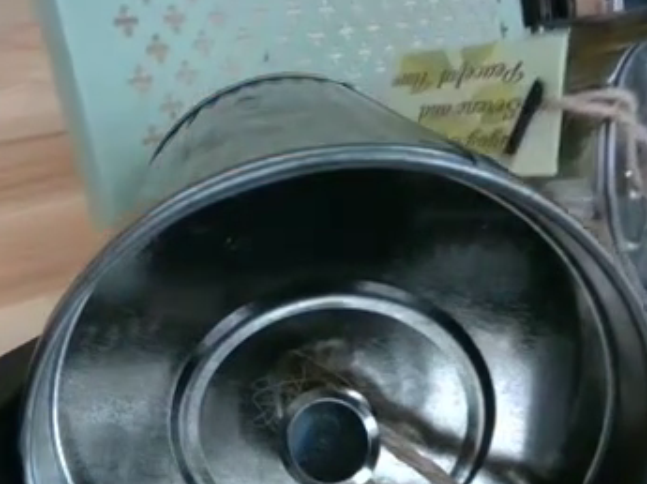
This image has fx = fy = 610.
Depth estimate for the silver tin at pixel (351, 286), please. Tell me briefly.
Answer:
Approximately 3.1 inches.
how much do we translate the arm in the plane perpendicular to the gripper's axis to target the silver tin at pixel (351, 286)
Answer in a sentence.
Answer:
Move the gripper 0.1 inches to the right and 0.9 inches up.
